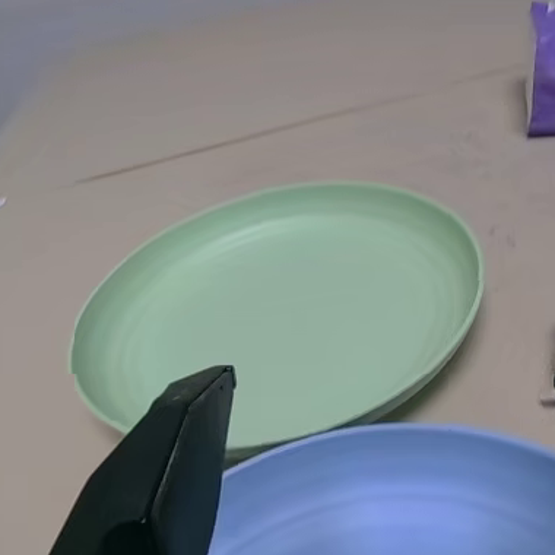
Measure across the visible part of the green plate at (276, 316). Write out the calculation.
Actual span ≈ 18.2 cm
Edges: (73, 372), (481, 260)
Span in pixels = √((481 − 73)² + (372 − 260)²) = 423 px
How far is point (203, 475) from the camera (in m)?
0.100
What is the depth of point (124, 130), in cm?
54.5
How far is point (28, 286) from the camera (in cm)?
35.1
